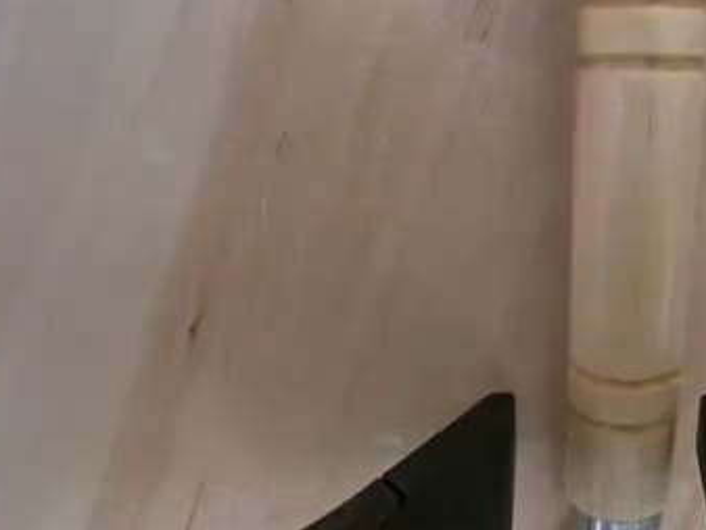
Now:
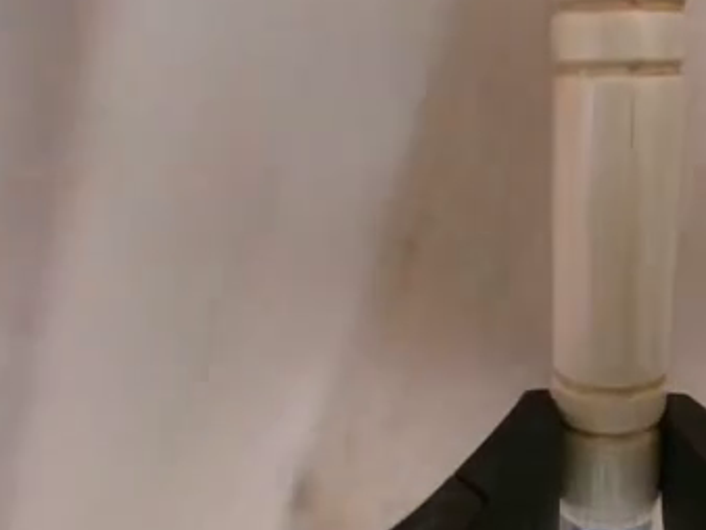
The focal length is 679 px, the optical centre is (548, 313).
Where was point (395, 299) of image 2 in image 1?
[164, 383]
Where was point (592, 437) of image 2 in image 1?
moved
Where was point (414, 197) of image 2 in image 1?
[181, 258]
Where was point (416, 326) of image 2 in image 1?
[193, 415]
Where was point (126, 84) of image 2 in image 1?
out of view
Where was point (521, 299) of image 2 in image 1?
[325, 376]
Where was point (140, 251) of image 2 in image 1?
out of view
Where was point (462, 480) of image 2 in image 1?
on the gripper
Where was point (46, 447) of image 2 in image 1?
out of view
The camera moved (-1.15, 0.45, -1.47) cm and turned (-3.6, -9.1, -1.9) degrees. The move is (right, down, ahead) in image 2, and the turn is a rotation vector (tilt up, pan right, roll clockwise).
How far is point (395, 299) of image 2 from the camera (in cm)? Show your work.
Match in image 1: (164, 383)
Lens distortion: small
With the camera's turn undone = (164, 383) rotated by (3.6, 9.1, 1.9) degrees = (296, 326)
Disparity in x = 296 - 395 = -99 px
Pixels from centre = 296 - 548 = -252 px
Depth = (focal length * move right - pixels from centre * move ahead) / disparity = (679 * (-1.15) - (-252) * (-1.47)) / (-99) = (-780.85 - 370.44) / (-99) = -1151.29 / (-99) = 11.6 cm
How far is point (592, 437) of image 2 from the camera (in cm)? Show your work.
Match in image 1: it moved, so can't triangulate
Depth ≈ 9.6 cm
